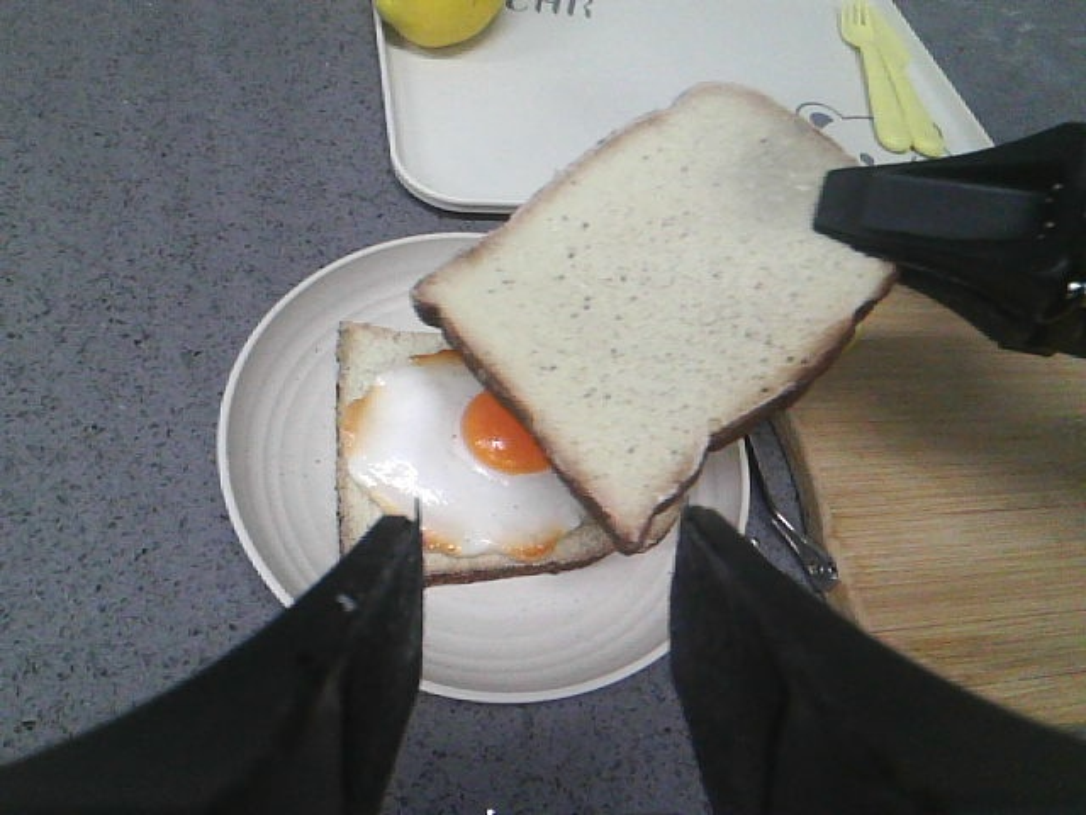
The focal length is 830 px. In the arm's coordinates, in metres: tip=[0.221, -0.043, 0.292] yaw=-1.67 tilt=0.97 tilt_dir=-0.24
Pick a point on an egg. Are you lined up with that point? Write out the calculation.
Egg: at (431, 442)
Spot straight below the gripper: (404, 796)
Error right in the picture ≈ -0.005 m, after correcting for the viewing angle (in raw pixels, the point is right of the landing spot)
Error up in the picture ≈ 0.111 m
Picture right, in the arm's axes = (cos(yaw), sin(yaw)) = (cos(-1.67), sin(-1.67)) = (-0.099, -0.995)
Picture up, in the arm's axes = (-sin(yaw), cos(yaw)) = (0.995, -0.099)
Move = error right × picture right + error up × picture up = -0.005 × (-0.099, -0.995) + 0.111 × (0.995, -0.099) = (0.111, -0.006) m
Target = tip + move = (0.221, -0.043) + (0.111, -0.006) = (0.332, -0.049) m
Distance to move = √(0.111² + (-0.006)²) = 0.111 m
Lined up (within 0.02 m)? 0.111 ≥ 0.02, so no
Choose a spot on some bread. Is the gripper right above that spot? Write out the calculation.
Bread: at (657, 304)
Spot straight below the gripper: (404, 796)
Error right in the picture ≈ 0.055 m
Error up in the picture ≈ 0.129 m
Picture right, in the arm's axes = (cos(yaw), sin(yaw)) = (cos(-1.67), sin(-1.67)) = (-0.099, -0.995)
Picture up, in the arm's axes = (-sin(yaw), cos(yaw)) = (0.995, -0.099)
Move = error right × picture right + error up × picture up = 0.055 × (-0.099, -0.995) + 0.129 × (0.995, -0.099) = (0.123, -0.067) m
Target = tip + move = (0.221, -0.043) + (0.123, -0.067) = (0.344, -0.110) m
Distance to move = √(0.123² + (-0.067)²) = 0.140 m
Lined up (within 0.02 m)? 0.140 ≥ 0.02, so no
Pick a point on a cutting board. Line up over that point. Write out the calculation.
Cutting board: at (937, 445)
Spot straight below the gripper: (404, 796)
Error right in the picture ≈ 0.217 m
Error up in the picture ≈ 0.146 m
Picture right, in the arm's axes = (cos(yaw), sin(yaw)) = (cos(-1.67), sin(-1.67)) = (-0.099, -0.995)
Picture up, in the arm's axes = (-sin(yaw), cos(yaw)) = (0.995, -0.099)
Move = error right × picture right + error up × picture up = 0.217 × (-0.099, -0.995) + 0.146 × (0.995, -0.099) = (0.124, -0.230) m
Target = tip + move = (0.221, -0.043) + (0.124, -0.230) = (0.345, -0.273) m
Distance to move = √(0.124² + (-0.230)²) = 0.261 m
Lined up before the move (within 0.02 m)? 0.261 ≥ 0.02, so no
